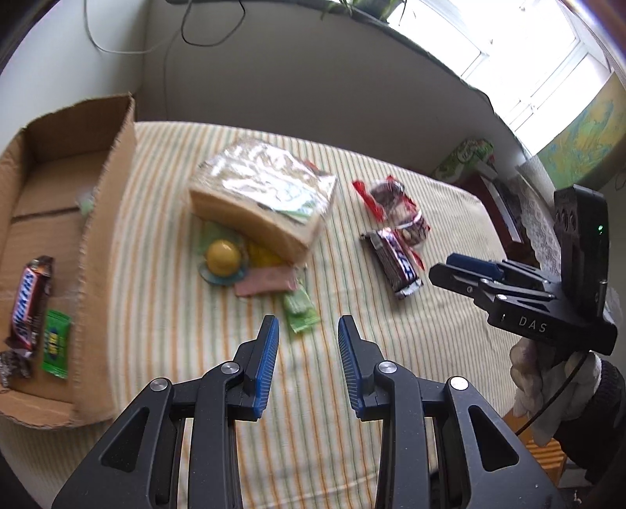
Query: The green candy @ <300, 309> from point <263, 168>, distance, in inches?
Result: ~4.4 inches
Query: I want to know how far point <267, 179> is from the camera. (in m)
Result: ~0.170 meters
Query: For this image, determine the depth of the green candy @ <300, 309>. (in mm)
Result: ~178 millimeters
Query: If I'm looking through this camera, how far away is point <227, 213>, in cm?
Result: ~16.5 centimeters
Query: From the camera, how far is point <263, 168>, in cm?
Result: ~17.3 centimeters
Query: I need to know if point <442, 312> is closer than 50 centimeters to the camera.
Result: yes
